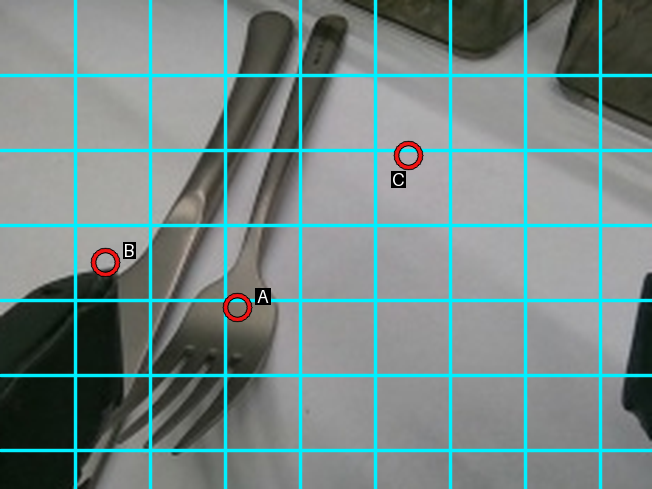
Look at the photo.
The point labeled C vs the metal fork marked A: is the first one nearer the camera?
nope
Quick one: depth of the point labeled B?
165 mm
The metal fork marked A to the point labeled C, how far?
74 mm
